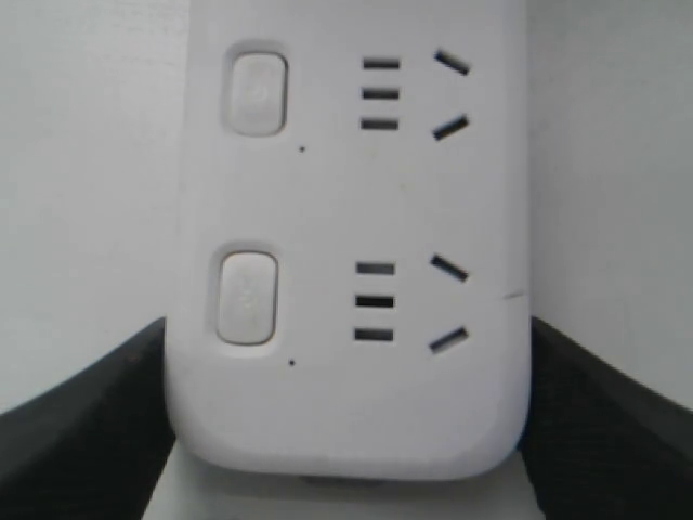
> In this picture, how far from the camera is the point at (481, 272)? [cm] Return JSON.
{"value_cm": 9.8}
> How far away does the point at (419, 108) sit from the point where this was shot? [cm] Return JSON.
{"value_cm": 10.3}
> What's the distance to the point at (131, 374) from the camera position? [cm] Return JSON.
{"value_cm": 8.9}
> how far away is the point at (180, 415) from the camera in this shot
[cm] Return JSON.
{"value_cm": 9.6}
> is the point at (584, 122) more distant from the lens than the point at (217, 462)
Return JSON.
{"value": true}
